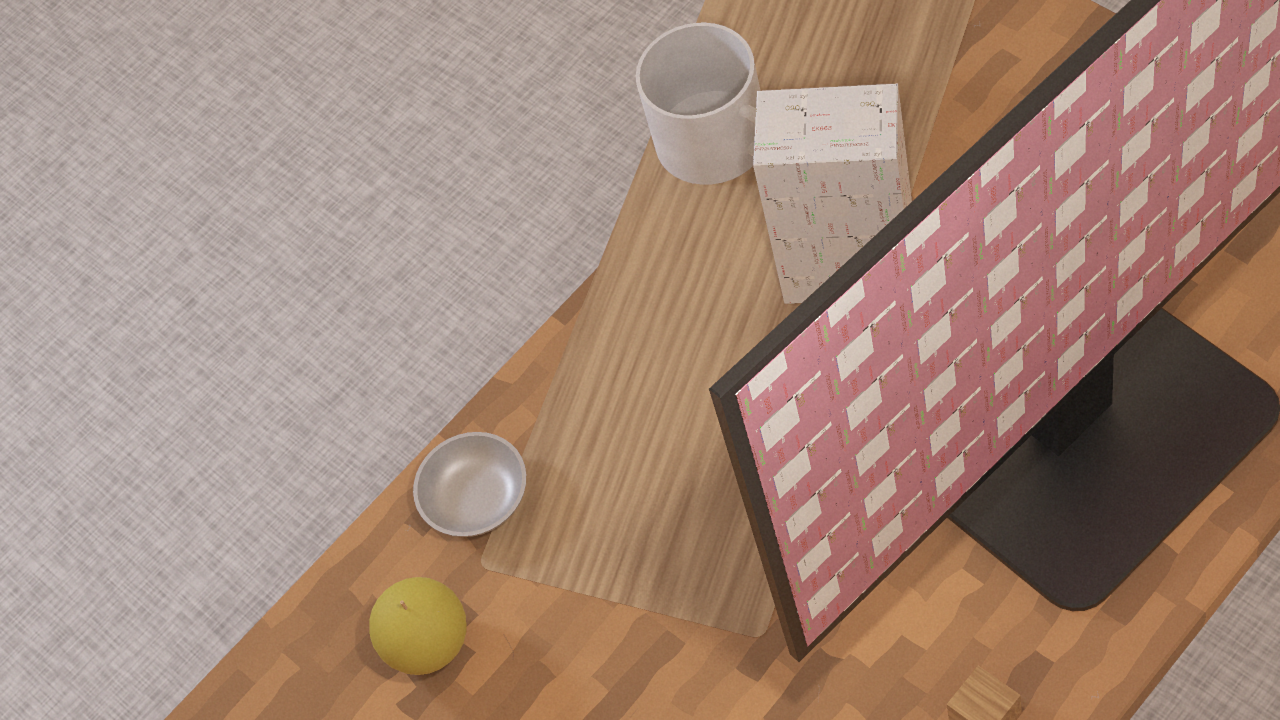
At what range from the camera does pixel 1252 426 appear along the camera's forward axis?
1430 millimetres

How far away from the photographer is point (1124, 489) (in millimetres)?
1424

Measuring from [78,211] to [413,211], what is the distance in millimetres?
419

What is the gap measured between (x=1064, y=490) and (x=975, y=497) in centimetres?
6.0

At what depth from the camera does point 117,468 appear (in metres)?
2.320

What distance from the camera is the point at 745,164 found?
1614mm

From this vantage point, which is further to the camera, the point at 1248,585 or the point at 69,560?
the point at 69,560

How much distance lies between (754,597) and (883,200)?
0.285 meters

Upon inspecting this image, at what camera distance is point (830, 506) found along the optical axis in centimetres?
118.8

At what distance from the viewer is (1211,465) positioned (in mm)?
1421

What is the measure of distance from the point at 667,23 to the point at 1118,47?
1.442 meters

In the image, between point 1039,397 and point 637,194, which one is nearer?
point 1039,397

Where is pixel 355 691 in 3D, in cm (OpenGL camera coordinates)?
(-19.8, -23.0, -146.1)

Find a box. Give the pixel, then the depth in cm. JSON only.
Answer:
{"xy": [827, 176], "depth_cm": 140.9}

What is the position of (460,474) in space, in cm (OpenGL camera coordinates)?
(-13.0, -8.3, -152.7)

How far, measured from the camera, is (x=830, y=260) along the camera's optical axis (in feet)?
4.920

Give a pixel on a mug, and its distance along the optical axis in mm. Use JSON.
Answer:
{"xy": [697, 86], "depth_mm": 1654}

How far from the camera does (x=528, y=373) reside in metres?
1.566

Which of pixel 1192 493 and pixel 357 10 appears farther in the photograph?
pixel 357 10
